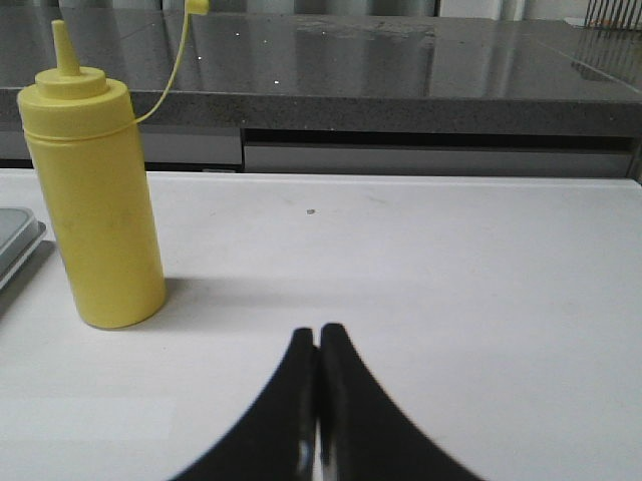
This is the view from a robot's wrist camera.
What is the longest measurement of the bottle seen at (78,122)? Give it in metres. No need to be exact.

About 0.20 m

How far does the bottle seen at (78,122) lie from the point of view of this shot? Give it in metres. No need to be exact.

About 0.28 m

